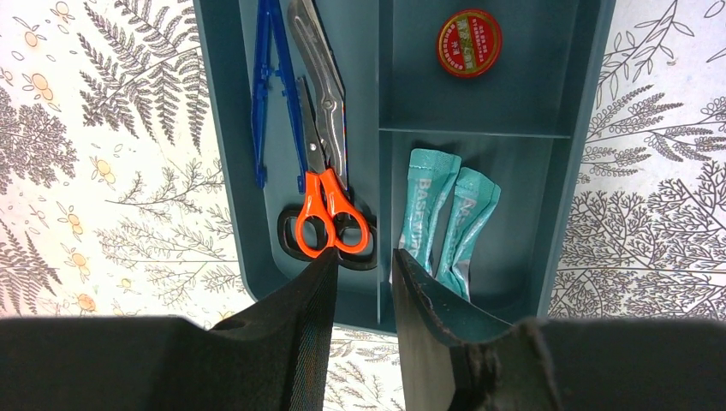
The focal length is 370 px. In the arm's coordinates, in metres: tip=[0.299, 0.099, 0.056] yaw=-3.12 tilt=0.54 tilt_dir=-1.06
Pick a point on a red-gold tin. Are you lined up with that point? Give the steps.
Red-gold tin: pixel (470, 33)
Spot straight below the gripper: (384, 220)
Gap right in the image ~ 0.032 m
Gap up in the image ~ 0.082 m
Image right, in the arm's axes = (cos(yaw), sin(yaw)) = (cos(-3.12), sin(-3.12)) = (-1.000, -0.022)
Image up, in the arm's axes = (-sin(yaw), cos(yaw)) = (0.022, -1.000)
Move = gap right * image right + gap up * image up = 0.032 * (-1.000, -0.022) + 0.082 * (0.022, -1.000) = (-0.030, -0.083) m
Target = tip + move = (0.299, 0.099) + (-0.030, -0.083) = (0.269, 0.016) m
Distance to move = sqrt((-0.030)**2 + (-0.083)**2) = 0.088 m
Lined up (within 0.02 m)? 0.088 >= 0.02, so no
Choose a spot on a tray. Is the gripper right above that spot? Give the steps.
Tray: pixel (505, 117)
Spot straight below the gripper: (384, 220)
Gap right in the image ~ 0.050 m
Gap up in the image ~ 0.049 m
Image right, in the arm's axes = (cos(yaw), sin(yaw)) = (cos(-3.12), sin(-3.12)) = (-1.000, -0.022)
Image up, in the arm's axes = (-sin(yaw), cos(yaw)) = (0.022, -1.000)
Move = gap right * image right + gap up * image up = 0.050 * (-1.000, -0.022) + 0.049 * (0.022, -1.000) = (-0.049, -0.050) m
Target = tip + move = (0.299, 0.099) + (-0.049, -0.050) = (0.250, 0.049) m
Distance to move = sqrt((-0.049)**2 + (-0.050)**2) = 0.070 m
Lined up (within 0.02 m)? 0.070 >= 0.02, so no
